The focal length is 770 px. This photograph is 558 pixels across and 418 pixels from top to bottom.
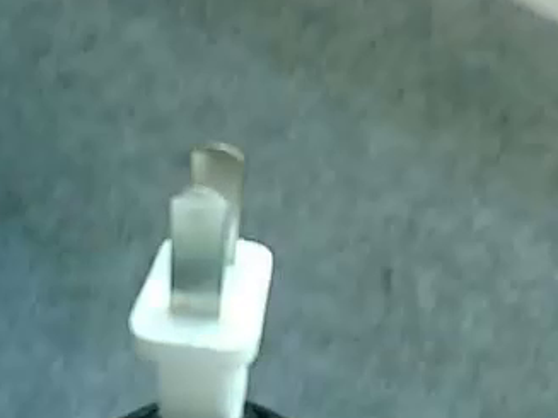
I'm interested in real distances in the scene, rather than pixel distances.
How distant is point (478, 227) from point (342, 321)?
75mm

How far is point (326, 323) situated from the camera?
0.283 meters

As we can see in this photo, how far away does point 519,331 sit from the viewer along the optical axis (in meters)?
0.298

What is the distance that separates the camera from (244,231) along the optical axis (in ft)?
0.966

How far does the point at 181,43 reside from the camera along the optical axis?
13.04 inches

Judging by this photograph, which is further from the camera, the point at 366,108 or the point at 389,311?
the point at 366,108

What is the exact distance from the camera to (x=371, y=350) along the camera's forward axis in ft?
0.924

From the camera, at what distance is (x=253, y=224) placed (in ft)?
0.974

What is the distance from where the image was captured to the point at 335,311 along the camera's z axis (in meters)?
0.286

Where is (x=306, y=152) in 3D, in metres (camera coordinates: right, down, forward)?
(0.011, -0.023, 0.318)

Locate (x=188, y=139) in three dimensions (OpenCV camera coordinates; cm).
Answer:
(-3.6, -2.8, 30.9)

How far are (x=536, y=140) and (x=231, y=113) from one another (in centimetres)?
13.5

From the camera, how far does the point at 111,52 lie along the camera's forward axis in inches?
12.63

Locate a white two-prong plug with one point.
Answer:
[202,299]

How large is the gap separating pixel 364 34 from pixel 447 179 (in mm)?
78

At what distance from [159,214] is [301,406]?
0.089m

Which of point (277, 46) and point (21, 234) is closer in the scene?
point (21, 234)

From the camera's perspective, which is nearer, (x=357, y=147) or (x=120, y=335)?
(x=120, y=335)
